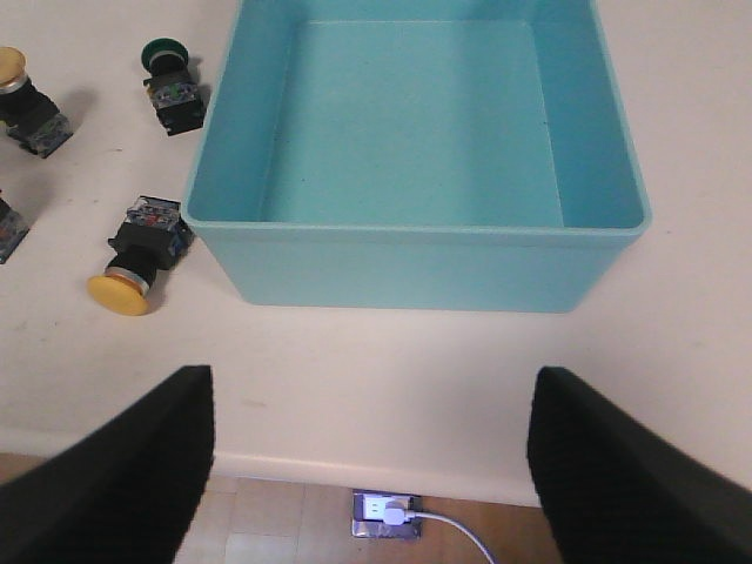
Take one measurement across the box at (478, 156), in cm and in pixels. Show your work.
Actual size ≈ 23.4 cm
Edges: (199, 156), (633, 156)
Size in the image = 633 − 199 = 434 px
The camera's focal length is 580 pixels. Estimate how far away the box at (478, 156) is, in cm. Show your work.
Depth = focal length × actual size ÷ size in the image = 580 × 23.4 ÷ 434 = 31.3 cm
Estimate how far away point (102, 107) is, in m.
0.487
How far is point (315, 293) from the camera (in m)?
0.363
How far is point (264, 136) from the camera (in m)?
0.439
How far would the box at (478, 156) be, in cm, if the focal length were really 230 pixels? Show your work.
Depth = focal length × actual size ÷ size in the image = 230 × 23.4 ÷ 434 = 12.4 cm
